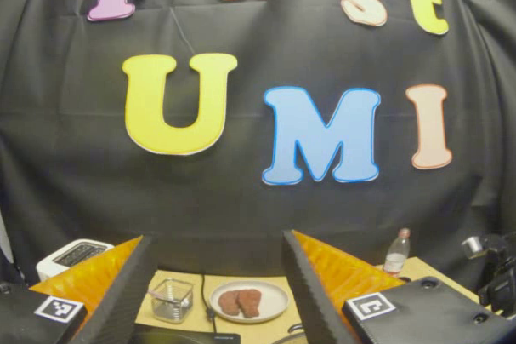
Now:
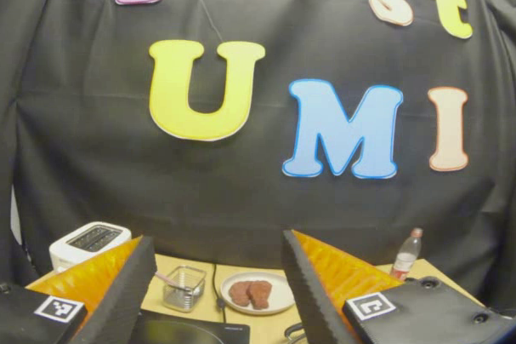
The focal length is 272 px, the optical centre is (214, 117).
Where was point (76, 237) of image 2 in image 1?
[63, 255]
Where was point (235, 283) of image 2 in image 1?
[223, 293]
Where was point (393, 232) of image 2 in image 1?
[380, 233]
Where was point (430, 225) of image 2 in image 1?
[417, 224]
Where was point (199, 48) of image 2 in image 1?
[171, 63]
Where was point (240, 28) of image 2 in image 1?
[211, 39]
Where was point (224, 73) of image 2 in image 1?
[198, 86]
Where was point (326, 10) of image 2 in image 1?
[298, 16]
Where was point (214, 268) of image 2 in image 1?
[202, 279]
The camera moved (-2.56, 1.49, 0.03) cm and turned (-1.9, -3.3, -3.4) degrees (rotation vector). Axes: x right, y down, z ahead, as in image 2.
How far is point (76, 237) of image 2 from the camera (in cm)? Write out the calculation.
In image 1: (63, 255)
Lens distortion: too large to triangulate
Depth by eye ≈ 52.8 cm
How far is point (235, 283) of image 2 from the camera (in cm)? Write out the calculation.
In image 1: (223, 293)
Lens distortion: too large to triangulate
Depth by eye ≈ 61.8 cm
